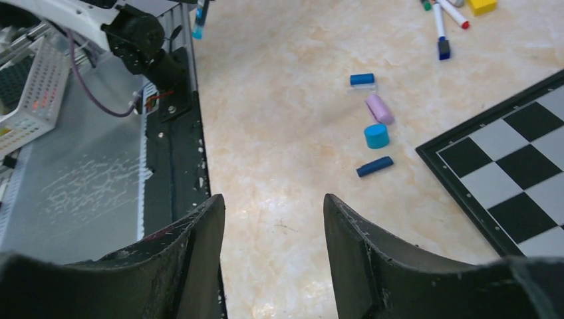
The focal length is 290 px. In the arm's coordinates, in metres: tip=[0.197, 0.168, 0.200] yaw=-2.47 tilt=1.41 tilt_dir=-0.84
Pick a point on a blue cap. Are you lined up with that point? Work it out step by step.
Blue cap: at (376, 136)
Where the gripper would land if lowered straight down: (342, 266)
Offset right in the picture ≈ 0.059 m
Offset up in the picture ≈ 0.134 m
Picture right, in the arm's axes = (cos(yaw), sin(yaw)) = (cos(-2.47), sin(-2.47)) = (-0.783, -0.622)
Picture up, in the arm's axes = (-sin(yaw), cos(yaw)) = (0.622, -0.783)
Move = offset right × picture right + offset up × picture up = 0.059 × (-0.783, -0.622) + 0.134 × (0.622, -0.783) = (0.037, -0.142) m
New position = tip + move = (0.197, 0.168) + (0.037, -0.142) = (0.234, 0.026) m
Distance to move = √(0.037² + (-0.142)²) = 0.147 m
Lined up (within 0.02 m)? 0.147 ≥ 0.02, so no
